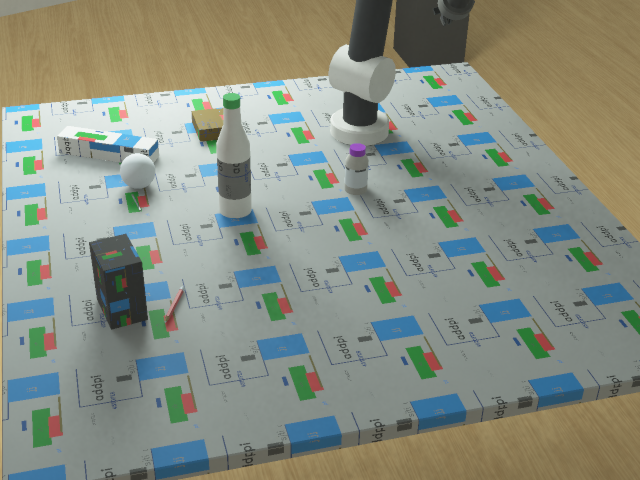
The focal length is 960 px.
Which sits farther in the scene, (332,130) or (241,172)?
(332,130)

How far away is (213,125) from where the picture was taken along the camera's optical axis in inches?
78.87

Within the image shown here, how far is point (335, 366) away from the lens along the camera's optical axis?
1.435 metres

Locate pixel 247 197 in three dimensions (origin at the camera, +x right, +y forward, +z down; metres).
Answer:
(-0.132, 1.753, -0.078)

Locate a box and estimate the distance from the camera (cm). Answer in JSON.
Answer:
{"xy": [119, 281], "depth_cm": 145.3}

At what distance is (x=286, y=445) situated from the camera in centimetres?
130.4

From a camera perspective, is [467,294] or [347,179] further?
[347,179]

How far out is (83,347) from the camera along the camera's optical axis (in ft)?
4.788

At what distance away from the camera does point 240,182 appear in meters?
1.724

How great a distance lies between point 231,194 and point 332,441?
1.885ft

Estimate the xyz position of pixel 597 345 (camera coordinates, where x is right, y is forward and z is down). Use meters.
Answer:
(0.430, 1.487, 0.163)

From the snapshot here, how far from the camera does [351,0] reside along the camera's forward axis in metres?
4.925

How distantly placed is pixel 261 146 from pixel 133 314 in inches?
23.86

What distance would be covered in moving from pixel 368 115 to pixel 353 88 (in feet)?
0.243

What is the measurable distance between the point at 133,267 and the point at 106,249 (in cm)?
6.0

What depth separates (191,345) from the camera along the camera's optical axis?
1468 millimetres

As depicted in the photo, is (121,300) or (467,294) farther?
(467,294)

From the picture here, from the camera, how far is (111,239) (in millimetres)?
1499

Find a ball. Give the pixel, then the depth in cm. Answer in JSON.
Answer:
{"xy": [137, 171], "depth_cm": 179.9}
